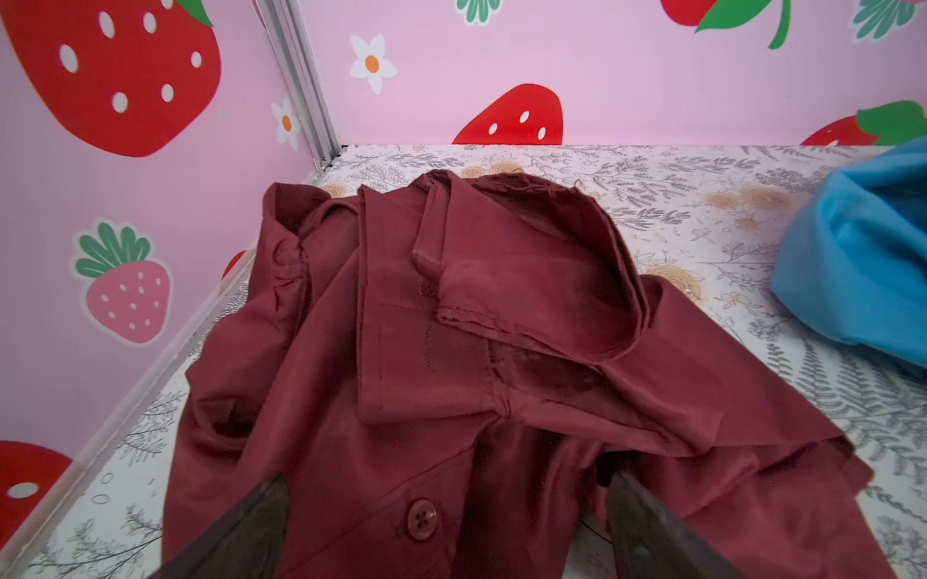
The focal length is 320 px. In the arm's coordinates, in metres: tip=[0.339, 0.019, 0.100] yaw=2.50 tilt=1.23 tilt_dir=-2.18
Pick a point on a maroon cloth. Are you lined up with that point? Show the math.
Maroon cloth: pixel (452, 346)
Spot straight below the gripper: (466, 549)
Gap right in the image ≈ 0.001 m
Gap up in the image ≈ 0.053 m
Image right, in the arm's axes = (cos(yaw), sin(yaw)) = (cos(2.50), sin(2.50)) = (-0.801, 0.598)
Image up, in the arm's axes = (-sin(yaw), cos(yaw)) = (-0.598, -0.801)
Move = gap right × image right + gap up × image up = 0.001 × (-0.801, 0.598) + 0.053 × (-0.598, -0.801) = (-0.032, -0.042) m
Target = tip + move = (0.339, 0.019) + (-0.032, -0.042) = (0.307, -0.023) m
Length of the move = √((-0.032)² + (-0.042)²) = 0.053 m
Lined up (within 0.02 m)? 0.053 ≥ 0.02, so no
